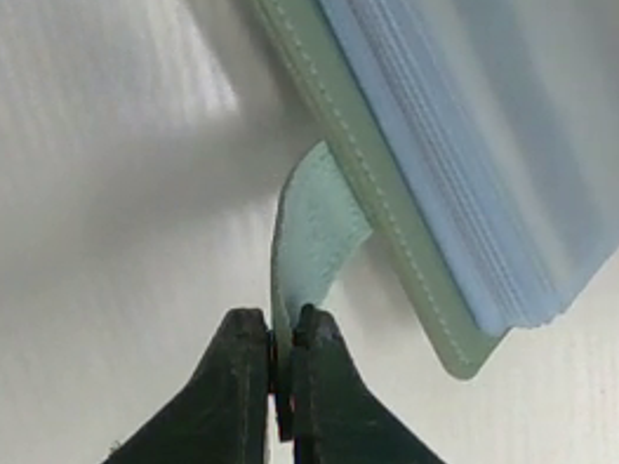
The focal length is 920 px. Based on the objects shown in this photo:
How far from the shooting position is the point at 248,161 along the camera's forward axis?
0.590ft

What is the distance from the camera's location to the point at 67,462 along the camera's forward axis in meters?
0.181

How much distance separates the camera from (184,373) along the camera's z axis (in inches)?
7.37

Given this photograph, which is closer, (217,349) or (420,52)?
(217,349)

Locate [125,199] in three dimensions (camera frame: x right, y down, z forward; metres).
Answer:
(-0.034, -0.006, 0.171)

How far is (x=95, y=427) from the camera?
0.182 meters

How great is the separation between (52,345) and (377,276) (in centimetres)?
7.0

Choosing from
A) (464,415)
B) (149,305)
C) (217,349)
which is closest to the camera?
(217,349)

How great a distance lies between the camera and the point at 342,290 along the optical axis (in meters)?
0.198

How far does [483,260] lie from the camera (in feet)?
0.590

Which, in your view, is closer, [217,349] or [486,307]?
[217,349]

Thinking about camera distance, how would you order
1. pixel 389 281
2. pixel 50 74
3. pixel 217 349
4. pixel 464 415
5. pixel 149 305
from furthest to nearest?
pixel 464 415, pixel 389 281, pixel 149 305, pixel 50 74, pixel 217 349

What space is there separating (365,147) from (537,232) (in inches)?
1.66

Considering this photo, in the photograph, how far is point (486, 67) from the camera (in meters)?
0.170

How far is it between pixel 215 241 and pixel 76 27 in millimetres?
49

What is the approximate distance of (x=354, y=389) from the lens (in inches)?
4.24

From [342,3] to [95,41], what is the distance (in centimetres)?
4.4

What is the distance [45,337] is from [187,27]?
2.51 inches

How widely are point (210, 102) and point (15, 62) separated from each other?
3.7cm

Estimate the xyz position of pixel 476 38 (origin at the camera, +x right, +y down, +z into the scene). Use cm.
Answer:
(3.0, -3.5, 16.7)

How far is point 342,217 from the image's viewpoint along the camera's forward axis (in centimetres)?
17.9

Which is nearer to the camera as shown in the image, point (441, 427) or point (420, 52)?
point (420, 52)

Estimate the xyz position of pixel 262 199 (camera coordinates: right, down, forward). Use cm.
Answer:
(-1.0, -0.7, 18.4)
